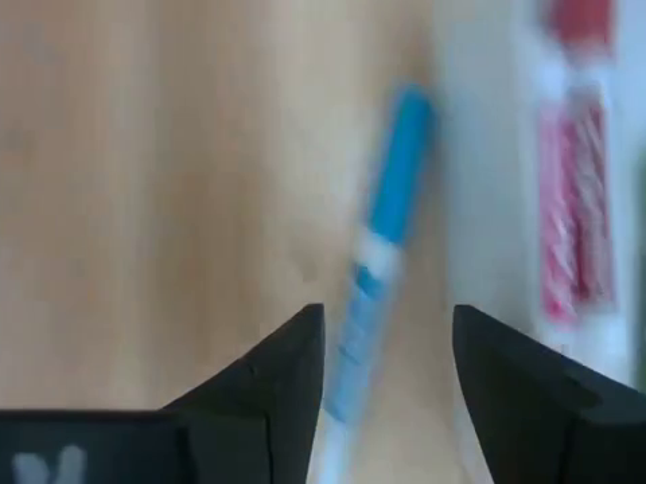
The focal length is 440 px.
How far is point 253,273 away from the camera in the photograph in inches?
5.46

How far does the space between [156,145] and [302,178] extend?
0.044 metres

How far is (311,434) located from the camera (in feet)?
0.285

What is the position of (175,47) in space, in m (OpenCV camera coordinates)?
(-0.044, -0.058, 0.132)

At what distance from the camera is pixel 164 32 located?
13.2cm

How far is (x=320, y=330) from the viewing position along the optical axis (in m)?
0.092

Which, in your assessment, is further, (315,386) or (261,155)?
(261,155)

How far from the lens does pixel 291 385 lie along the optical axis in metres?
0.069

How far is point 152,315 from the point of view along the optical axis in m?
0.136

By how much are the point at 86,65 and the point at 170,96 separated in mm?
24

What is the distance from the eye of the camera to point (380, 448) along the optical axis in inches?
5.78

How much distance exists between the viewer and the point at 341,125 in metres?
0.139

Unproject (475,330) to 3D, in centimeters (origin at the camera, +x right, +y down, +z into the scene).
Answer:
(3.1, 1.8, 8.8)

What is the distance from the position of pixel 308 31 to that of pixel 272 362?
10.7cm

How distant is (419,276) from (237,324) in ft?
0.195

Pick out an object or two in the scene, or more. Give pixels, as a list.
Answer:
- blue marker (380, 256)

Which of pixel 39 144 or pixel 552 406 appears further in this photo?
pixel 39 144
